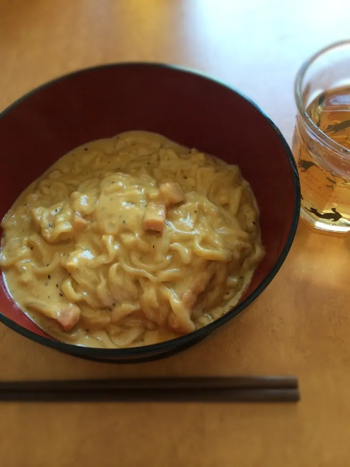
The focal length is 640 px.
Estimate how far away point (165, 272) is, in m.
0.350
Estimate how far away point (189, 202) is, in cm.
37.0
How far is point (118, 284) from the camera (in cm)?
35.0
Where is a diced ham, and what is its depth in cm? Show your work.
Pixel: (195, 289)
Opposite edges: (184, 307), (208, 270)
Size in pixels = √((208 − 184)² + (307 − 270)²) = 44 px
True size ≈ 2.4 cm
Depth = focal length × true size ÷ size in pixels = 640 × 2.4 ÷ 44 = 34.9 cm
